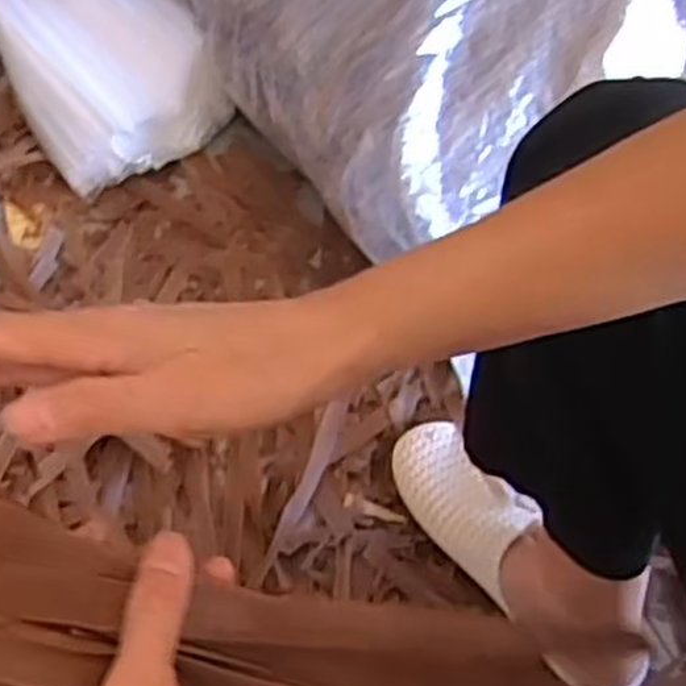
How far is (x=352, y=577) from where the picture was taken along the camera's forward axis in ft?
2.488

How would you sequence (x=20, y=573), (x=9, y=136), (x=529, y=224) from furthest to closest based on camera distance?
(x=9, y=136)
(x=529, y=224)
(x=20, y=573)

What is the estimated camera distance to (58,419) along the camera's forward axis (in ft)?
0.999

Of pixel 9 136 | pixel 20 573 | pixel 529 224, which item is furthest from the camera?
pixel 9 136

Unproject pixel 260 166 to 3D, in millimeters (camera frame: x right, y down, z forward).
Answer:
(-85, -179, 949)

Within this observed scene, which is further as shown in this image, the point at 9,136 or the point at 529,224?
the point at 9,136

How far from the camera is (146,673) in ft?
1.028

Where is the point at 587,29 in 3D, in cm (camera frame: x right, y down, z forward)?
(19.7, -25.7, 78.5)

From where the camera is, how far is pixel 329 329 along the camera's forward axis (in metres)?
0.335

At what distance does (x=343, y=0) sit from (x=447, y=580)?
19.23 inches

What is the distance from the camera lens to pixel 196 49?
892 mm

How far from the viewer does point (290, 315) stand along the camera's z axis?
1.096 ft

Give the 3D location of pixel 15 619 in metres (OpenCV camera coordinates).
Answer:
(-0.108, 0.090, 0.310)

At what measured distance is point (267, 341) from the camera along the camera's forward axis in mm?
325

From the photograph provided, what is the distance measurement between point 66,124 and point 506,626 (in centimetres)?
66.5

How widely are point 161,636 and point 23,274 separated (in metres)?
0.587

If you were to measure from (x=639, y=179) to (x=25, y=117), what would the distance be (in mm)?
730

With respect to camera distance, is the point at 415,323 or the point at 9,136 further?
the point at 9,136

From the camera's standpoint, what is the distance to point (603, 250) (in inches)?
14.28

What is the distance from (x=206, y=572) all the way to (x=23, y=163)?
64.7 centimetres

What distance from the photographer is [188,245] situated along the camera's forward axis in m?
0.890

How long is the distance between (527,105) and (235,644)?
21.92 inches
